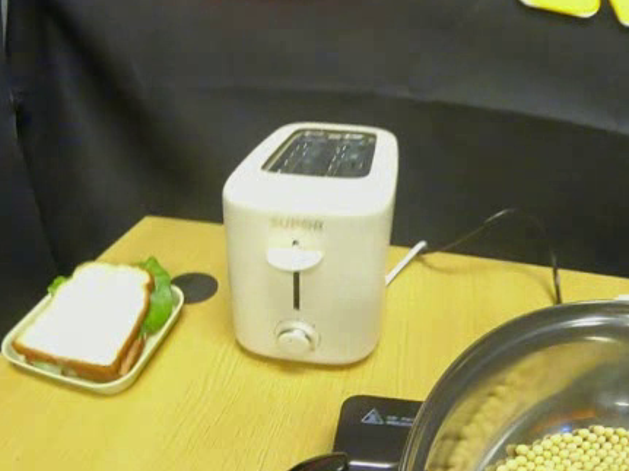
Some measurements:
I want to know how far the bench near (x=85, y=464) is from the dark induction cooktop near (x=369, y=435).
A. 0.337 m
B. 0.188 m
B.
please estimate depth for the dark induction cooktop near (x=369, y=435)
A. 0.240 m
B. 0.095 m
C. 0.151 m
A.
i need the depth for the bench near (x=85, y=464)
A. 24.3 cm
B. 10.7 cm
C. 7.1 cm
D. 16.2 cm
A.
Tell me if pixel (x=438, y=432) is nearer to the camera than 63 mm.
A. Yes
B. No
B.
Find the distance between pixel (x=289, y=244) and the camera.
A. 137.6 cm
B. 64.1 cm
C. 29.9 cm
C.
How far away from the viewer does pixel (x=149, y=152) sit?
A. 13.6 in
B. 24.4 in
B.
